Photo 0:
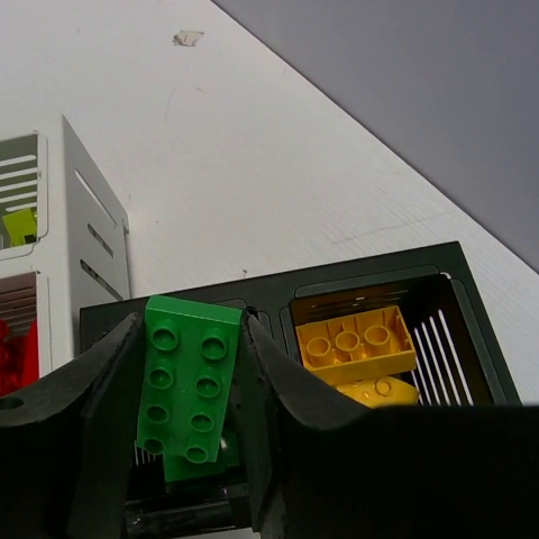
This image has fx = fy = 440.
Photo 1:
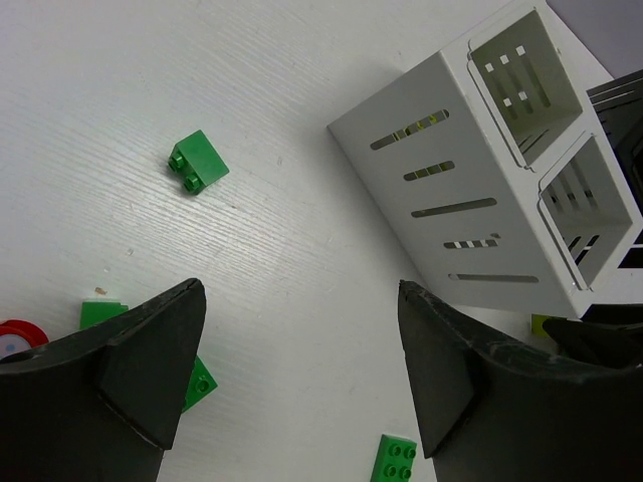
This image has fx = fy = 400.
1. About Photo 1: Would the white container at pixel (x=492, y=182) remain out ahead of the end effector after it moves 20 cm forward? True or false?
False.
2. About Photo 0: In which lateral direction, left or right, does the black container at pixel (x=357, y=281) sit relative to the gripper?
Right for the black container at pixel (x=357, y=281).
